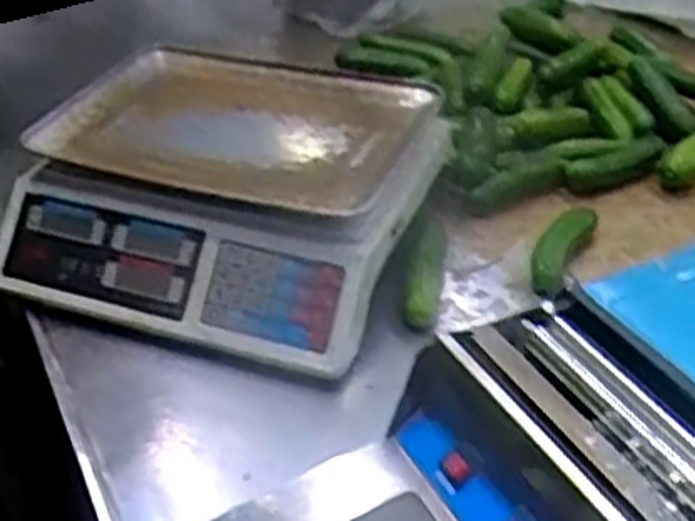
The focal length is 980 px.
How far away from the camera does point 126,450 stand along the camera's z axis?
2.550 ft

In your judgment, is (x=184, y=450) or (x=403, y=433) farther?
(x=184, y=450)

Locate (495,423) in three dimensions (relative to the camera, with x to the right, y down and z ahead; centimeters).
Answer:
(7.7, 8.5, 51.8)

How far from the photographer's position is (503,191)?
42.79 inches

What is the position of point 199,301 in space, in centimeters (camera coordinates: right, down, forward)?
(-12.6, 3.5, 83.7)

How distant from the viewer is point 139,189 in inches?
33.64

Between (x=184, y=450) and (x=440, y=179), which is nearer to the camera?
(x=184, y=450)

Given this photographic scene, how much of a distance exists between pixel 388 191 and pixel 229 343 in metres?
0.20

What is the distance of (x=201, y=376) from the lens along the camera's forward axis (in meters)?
0.79

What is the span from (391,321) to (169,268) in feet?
0.66

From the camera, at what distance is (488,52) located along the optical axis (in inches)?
45.76

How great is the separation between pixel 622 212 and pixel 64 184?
21.24 inches

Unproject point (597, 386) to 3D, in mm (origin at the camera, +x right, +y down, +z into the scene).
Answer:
(132, 67, 526)

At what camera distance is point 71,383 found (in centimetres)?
83.6

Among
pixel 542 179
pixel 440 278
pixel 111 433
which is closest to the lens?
pixel 111 433

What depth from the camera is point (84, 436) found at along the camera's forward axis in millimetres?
799

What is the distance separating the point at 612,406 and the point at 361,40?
3.188 ft

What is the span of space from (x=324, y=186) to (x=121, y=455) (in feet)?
0.97

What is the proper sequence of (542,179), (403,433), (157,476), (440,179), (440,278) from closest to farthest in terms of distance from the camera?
1. (403,433)
2. (157,476)
3. (440,278)
4. (440,179)
5. (542,179)

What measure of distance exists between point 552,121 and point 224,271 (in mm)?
457

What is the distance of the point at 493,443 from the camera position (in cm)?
51.9

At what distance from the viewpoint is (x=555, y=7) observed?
1468 mm

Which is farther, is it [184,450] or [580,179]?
[580,179]
